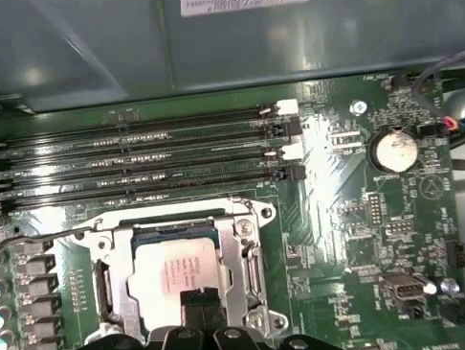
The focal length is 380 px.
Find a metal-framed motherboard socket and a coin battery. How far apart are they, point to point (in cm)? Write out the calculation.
Metal-framed motherboard socket: at (249, 255), depth ≈ 18.4 cm
Coin battery: at (394, 150), depth ≈ 18.4 cm
Difference in the image plane ≈ 8.7 cm
Depth difference = 18.4 − 18.4 = 0.0 cm
Total distance = √(difference in the image plane² + depth difference²) = √(8.7² + 0.0²) = 8.7 cm
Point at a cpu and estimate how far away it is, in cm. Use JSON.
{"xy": [172, 271], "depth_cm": 18.3}
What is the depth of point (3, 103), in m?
0.175
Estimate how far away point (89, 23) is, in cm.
8.7
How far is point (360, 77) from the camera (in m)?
0.189
